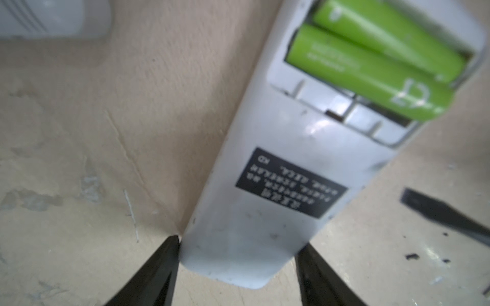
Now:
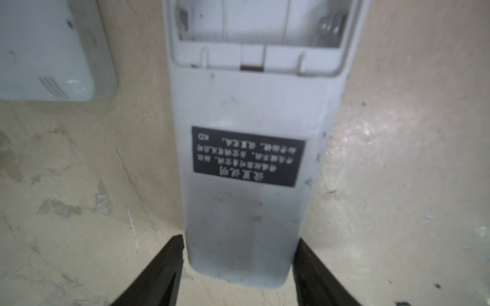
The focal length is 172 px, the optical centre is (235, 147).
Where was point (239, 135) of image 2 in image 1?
moved
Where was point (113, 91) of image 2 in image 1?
[106, 29]
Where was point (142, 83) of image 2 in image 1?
[148, 17]
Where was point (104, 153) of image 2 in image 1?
[93, 120]
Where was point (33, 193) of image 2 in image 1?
out of view
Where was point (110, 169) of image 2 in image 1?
[102, 142]
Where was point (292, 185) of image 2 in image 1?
moved
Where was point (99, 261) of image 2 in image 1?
[88, 259]
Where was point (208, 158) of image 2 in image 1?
moved
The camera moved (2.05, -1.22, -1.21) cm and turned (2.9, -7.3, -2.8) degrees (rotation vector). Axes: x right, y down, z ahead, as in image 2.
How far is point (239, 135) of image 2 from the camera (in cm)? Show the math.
Same point in image 1: it moved, so can't triangulate
Depth ≈ 5.5 cm
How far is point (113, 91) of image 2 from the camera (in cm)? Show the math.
Same point in image 1: (106, 29)
Lens distortion: small, but non-square pixels can throw off triangulation
Depth ≈ 7.5 cm
